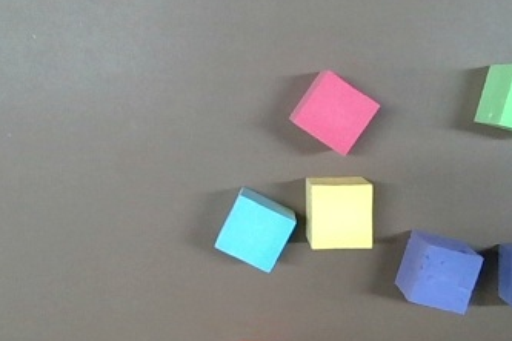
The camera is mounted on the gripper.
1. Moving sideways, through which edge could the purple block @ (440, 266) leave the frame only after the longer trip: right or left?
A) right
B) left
B) left
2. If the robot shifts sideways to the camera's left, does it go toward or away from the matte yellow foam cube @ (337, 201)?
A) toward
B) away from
B) away from
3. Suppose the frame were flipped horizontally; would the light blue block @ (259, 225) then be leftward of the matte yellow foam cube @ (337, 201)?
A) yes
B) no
B) no
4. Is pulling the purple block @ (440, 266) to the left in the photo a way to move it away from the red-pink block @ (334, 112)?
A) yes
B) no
B) no
